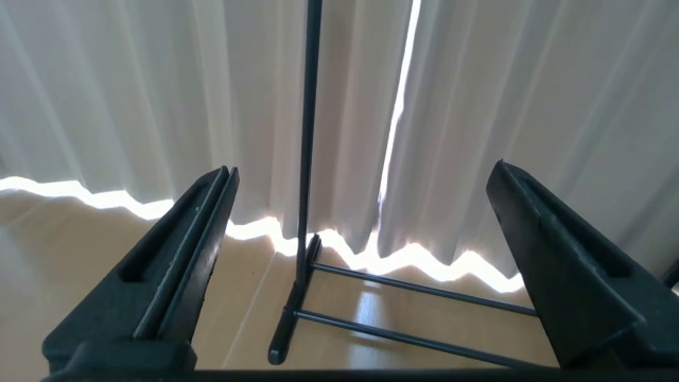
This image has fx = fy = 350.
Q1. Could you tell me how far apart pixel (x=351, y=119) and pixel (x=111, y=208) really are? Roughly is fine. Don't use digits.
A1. Ninety-two centimetres

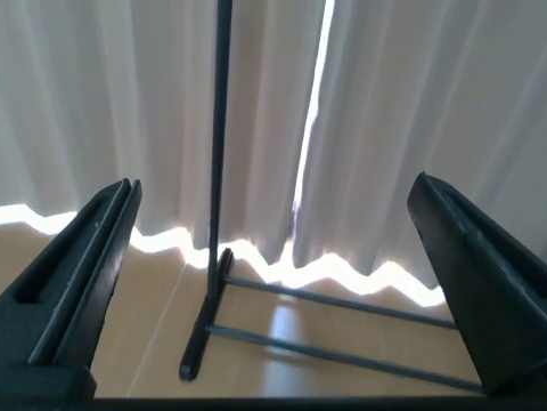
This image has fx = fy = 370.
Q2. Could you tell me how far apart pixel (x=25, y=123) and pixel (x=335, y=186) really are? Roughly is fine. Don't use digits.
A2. Eighty-eight centimetres

